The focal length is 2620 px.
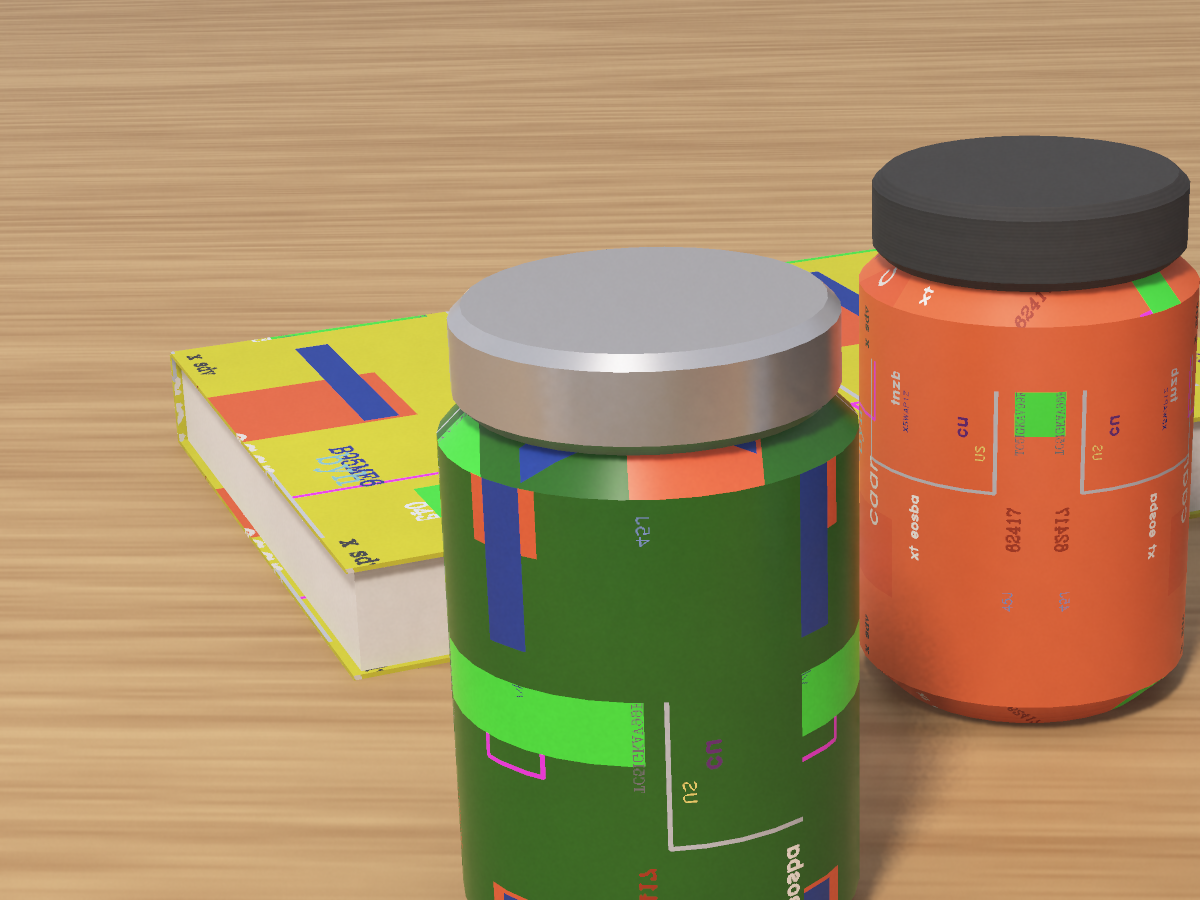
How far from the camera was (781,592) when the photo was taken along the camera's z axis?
378mm

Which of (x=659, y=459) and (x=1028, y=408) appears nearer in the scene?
(x=659, y=459)

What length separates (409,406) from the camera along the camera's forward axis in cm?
58.9

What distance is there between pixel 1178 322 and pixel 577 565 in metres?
0.142

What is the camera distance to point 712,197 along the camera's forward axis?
0.845 m

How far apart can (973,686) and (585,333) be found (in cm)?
13.6

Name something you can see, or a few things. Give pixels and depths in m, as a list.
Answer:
- jar (1026, 425): 0.455 m

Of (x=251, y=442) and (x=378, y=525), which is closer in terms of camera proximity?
(x=378, y=525)

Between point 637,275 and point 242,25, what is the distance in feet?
2.575

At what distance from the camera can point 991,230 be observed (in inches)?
17.61

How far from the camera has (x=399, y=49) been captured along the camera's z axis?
1089 millimetres

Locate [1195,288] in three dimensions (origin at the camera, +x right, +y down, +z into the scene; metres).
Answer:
(0.106, -0.029, 0.466)

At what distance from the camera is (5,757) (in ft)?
1.583

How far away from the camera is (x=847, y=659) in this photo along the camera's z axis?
1.298 feet

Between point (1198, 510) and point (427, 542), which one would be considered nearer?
point (427, 542)

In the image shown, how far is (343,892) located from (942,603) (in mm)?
121

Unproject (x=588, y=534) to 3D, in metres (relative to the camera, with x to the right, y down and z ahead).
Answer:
(-0.002, 0.012, 0.370)

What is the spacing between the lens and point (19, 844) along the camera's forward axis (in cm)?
45.1
